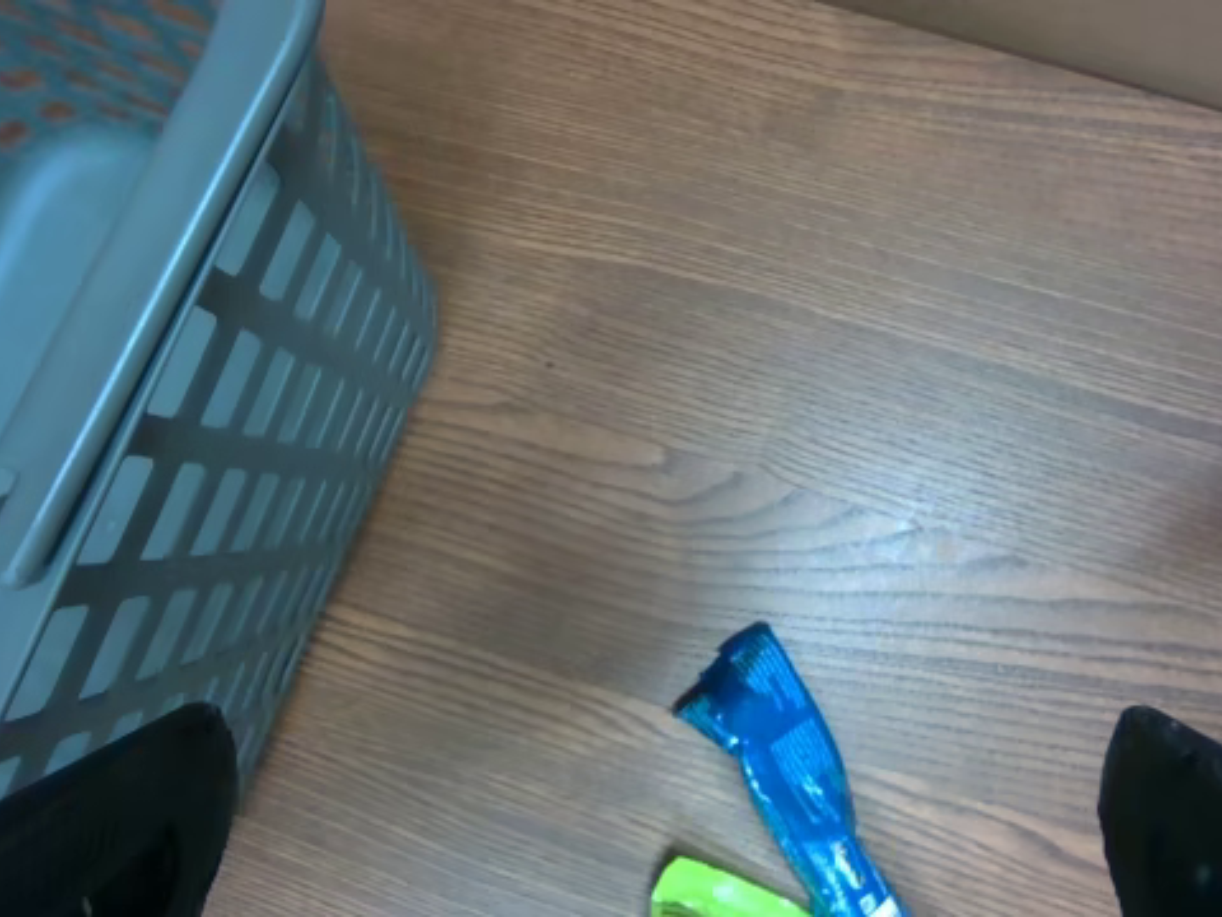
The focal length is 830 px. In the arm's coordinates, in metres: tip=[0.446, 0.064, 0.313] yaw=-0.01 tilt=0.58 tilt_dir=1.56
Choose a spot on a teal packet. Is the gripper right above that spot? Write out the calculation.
Teal packet: pixel (744, 704)
Spot straight below the gripper: (650, 604)
Error right in the image: about 0.043 m
Error up in the image: about -0.044 m
Image right, in the arm's axes = (cos(yaw), sin(yaw)) = (cos(-0.01), sin(-0.01)) = (1.000, -0.010)
Image up, in the arm's axes = (-sin(yaw), cos(yaw)) = (0.010, 1.000)
Move = error right * image right + error up * image up = 0.043 * (1.000, -0.010) + (-0.044) * (0.010, 1.000) = (0.043, -0.044) m
Target = tip + move = (0.446, 0.064) + (0.043, -0.044) = (0.489, 0.020) m
Length of the move = sqrt(0.043^2 + (-0.044)^2) = 0.062 m
Lined up (within 0.02 m)? 0.062 >= 0.02, so no
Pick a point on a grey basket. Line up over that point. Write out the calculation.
Grey basket: pixel (138, 314)
Spot straight below the gripper: (650, 604)
Error right in the image: about -0.095 m
Error up in the image: about 0.066 m
Image right, in the arm's axes = (cos(yaw), sin(yaw)) = (cos(-0.01), sin(-0.01)) = (1.000, -0.010)
Image up, in the arm's axes = (-sin(yaw), cos(yaw)) = (0.010, 1.000)
Move = error right * image right + error up * image up = -0.095 * (1.000, -0.010) + 0.066 * (0.010, 1.000) = (-0.094, 0.067) m
Target = tip + move = (0.446, 0.064) + (-0.094, 0.067) = (0.352, 0.131) m
Length of the move = sqrt((-0.094)^2 + 0.067^2) = 0.115 m
Lined up already (within 0.02 m)? 0.115 >= 0.02, so no
